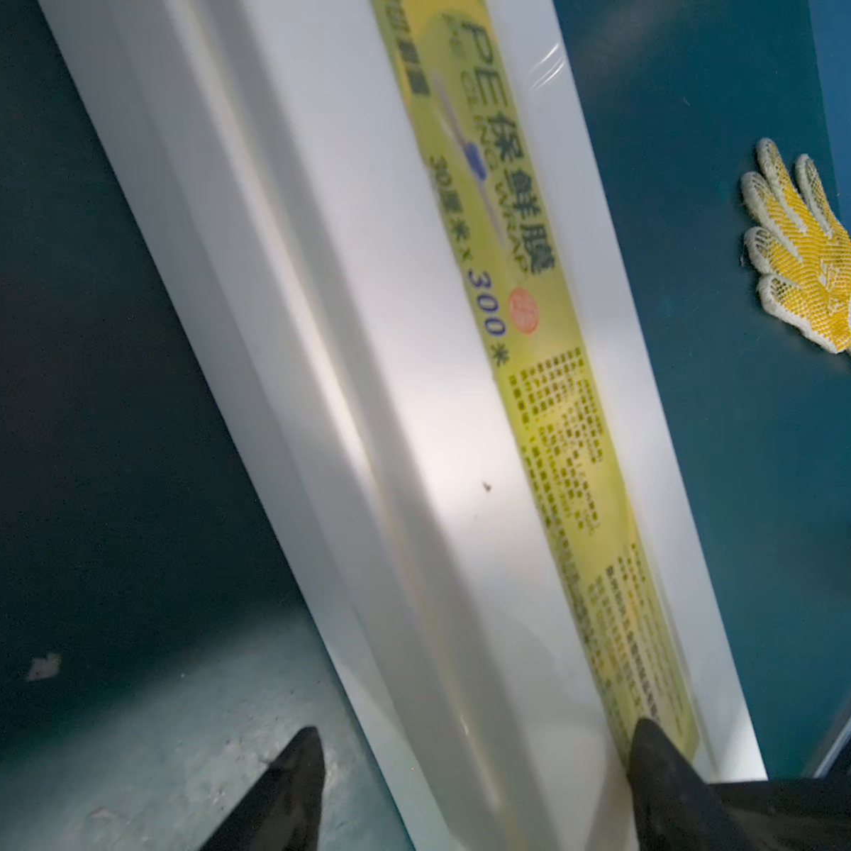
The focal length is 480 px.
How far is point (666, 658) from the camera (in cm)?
10.6
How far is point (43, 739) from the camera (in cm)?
11.6
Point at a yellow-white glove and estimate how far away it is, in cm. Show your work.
Position in the image: (802, 252)
Edges: (761, 139), (833, 352)
Size in pixels = sqrt((833 - 761)^2 + (352 - 139)^2) = 225 px
True size: about 16.5 cm
Depth = focal length * true size / size in pixels = 480 * 16.5 / 225 = 35.2 cm
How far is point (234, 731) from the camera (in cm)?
13.9
